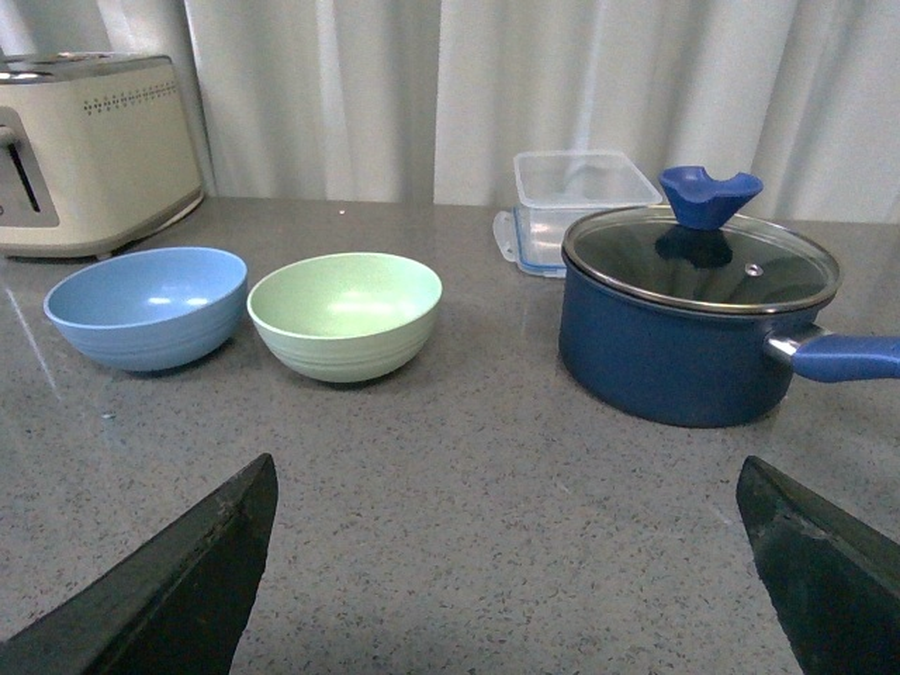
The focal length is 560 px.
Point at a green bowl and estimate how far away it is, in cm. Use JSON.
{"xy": [342, 317], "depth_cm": 44.2}
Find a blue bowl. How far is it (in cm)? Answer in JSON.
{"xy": [148, 310], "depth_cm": 45.2}
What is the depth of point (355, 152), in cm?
72.6
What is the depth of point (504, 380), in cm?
39.1
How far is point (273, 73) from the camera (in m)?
0.70
